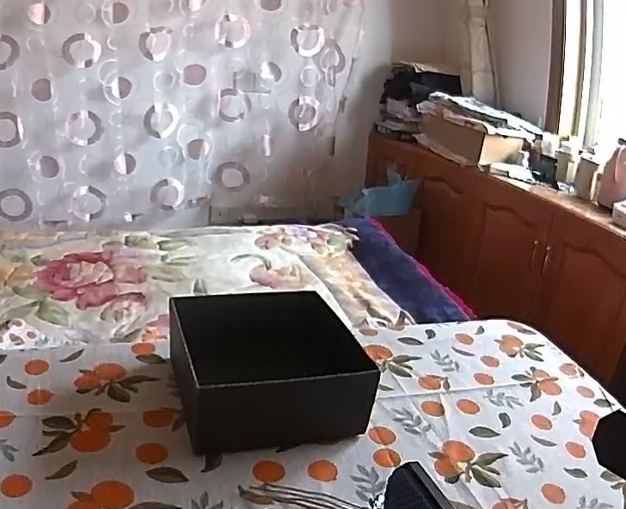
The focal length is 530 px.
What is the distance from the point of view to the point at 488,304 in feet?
5.990

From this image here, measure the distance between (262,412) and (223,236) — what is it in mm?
1170

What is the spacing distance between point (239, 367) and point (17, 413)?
7.17 inches

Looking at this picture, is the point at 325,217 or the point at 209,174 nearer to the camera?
the point at 209,174

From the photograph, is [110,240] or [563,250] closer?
[110,240]

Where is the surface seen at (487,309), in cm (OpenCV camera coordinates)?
(63.4, 17.6, 183.2)

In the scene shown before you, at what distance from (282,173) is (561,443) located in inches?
80.46

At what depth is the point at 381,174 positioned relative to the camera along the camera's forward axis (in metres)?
2.415

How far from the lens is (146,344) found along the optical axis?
442mm

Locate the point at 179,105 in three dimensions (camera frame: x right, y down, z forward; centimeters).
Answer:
(-52.5, -62.7, 208.7)

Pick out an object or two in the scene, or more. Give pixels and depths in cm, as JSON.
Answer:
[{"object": "wooden cabinet", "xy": [535, 245], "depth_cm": 162.0}]

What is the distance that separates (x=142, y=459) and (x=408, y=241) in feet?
6.298

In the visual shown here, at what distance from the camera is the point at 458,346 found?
0.519 meters

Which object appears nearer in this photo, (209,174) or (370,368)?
(370,368)

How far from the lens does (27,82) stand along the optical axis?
1.789 meters

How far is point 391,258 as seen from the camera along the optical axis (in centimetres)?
148.0

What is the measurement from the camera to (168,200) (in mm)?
2204

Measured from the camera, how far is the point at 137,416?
35.3cm
